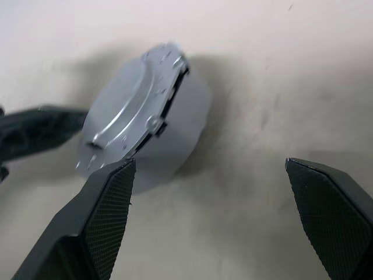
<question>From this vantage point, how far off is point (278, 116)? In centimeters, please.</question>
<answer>12.9 cm</answer>
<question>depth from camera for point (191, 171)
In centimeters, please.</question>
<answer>13.8 cm</answer>
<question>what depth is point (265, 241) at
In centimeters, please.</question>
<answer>10.6 cm</answer>
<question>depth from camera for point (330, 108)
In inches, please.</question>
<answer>4.7 in</answer>
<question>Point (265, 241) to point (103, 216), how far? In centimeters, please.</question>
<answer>7.7 cm</answer>
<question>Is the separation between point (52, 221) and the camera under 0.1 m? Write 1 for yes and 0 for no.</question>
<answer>1</answer>
